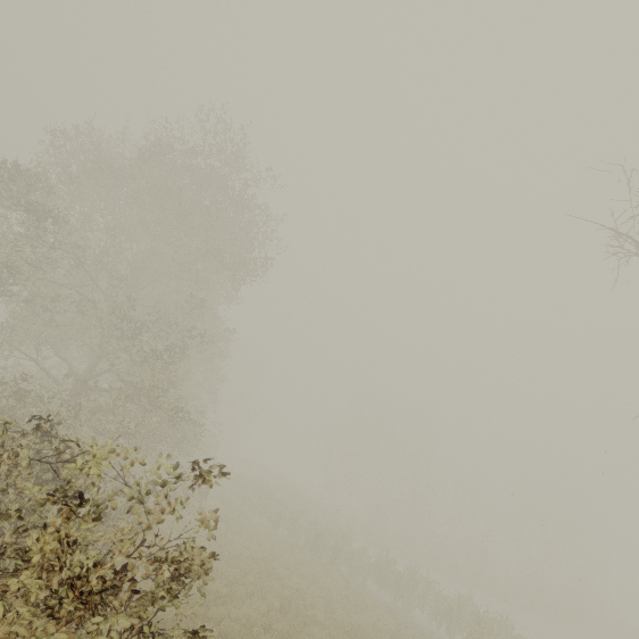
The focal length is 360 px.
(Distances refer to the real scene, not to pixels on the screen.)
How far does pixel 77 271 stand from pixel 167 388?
625 cm

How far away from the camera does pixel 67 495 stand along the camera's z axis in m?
3.91

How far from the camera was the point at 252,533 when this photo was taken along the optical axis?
722 inches

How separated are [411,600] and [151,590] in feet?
62.1

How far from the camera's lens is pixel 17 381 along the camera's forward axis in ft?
45.9

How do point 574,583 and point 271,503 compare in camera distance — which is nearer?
point 271,503

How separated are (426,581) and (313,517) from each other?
620 inches

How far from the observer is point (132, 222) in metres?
20.6

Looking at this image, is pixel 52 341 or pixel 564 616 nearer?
pixel 52 341

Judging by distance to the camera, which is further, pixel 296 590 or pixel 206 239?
pixel 206 239

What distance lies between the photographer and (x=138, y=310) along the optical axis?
22.1 meters

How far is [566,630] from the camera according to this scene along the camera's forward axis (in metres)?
28.3

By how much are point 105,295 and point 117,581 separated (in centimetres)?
1712

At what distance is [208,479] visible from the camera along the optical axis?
328 centimetres

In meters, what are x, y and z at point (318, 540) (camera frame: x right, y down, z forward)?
(-0.02, 12.02, 19.09)

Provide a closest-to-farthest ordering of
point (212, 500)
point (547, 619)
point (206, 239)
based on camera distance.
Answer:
point (206, 239) → point (212, 500) → point (547, 619)

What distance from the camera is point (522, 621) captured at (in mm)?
25605

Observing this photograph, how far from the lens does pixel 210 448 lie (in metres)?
31.3

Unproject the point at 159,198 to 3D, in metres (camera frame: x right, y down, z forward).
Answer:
(-7.87, -5.89, 18.26)

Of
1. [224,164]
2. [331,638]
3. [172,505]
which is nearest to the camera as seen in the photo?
[172,505]
